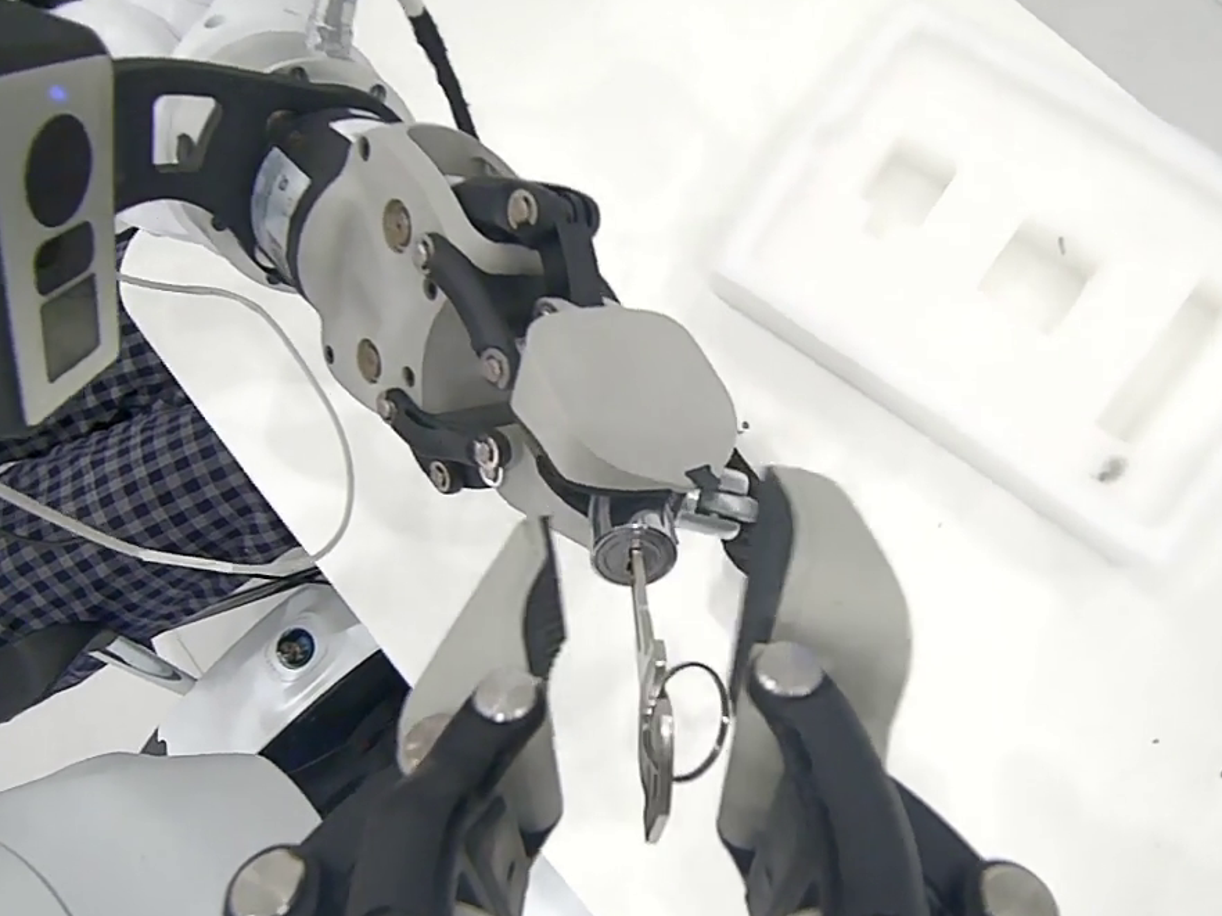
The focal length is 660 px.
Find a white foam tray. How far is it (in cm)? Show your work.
Location: (1043, 288)
Endpoints: (927, 434), (1143, 110)
Size in the image = √((1143 - 927)² + (434 - 110)²) = 389 px
Actual size ≈ 22.3 cm
Distance = focal length × actual size / size in the image = 660 × 22.3 / 389 = 37.8 cm
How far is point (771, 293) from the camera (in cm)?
39.9
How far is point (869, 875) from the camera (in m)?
0.064
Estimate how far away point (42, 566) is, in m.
0.575
